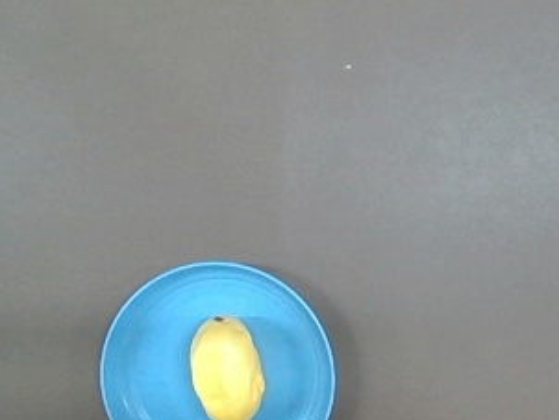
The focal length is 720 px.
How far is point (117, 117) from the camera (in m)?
0.60
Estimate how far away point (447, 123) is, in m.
0.60
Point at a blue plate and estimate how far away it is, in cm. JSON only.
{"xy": [152, 406], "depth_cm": 61.9}
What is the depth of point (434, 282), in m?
0.61
